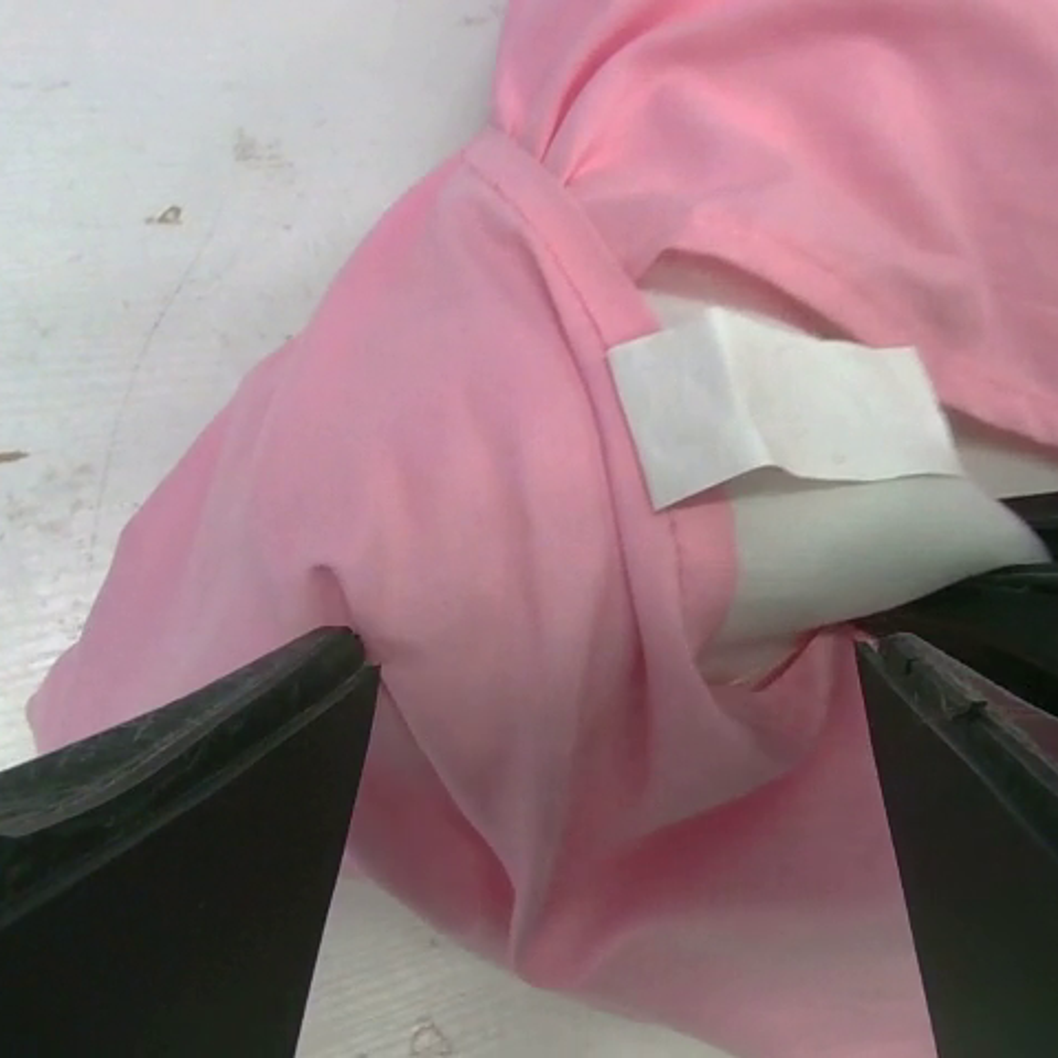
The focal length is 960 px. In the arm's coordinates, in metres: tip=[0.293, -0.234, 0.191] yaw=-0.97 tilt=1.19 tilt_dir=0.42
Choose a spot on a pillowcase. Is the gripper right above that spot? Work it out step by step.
Pillowcase: at (448, 508)
Spot straight below the gripper: (605, 653)
Gap right in the image ≈ -0.026 m
Gap up in the image ≈ 0.022 m
Image right, in the arm's axes = (cos(yaw), sin(yaw)) = (cos(-0.97), sin(-0.97)) = (0.565, -0.825)
Image up, in the arm's axes = (-sin(yaw), cos(yaw)) = (0.825, 0.565)
Move = gap right × image right + gap up × image up = -0.026 × (0.565, -0.825) + 0.022 × (0.825, 0.565) = (0.003, 0.034) m
Goal = tip + move = (0.293, -0.234) + (0.003, 0.034) = (0.296, -0.200) m
Distance to move = √(0.003² + 0.034²) = 0.034 m
Lined up (within 0.02 m)? 0.034 ≥ 0.02, so no
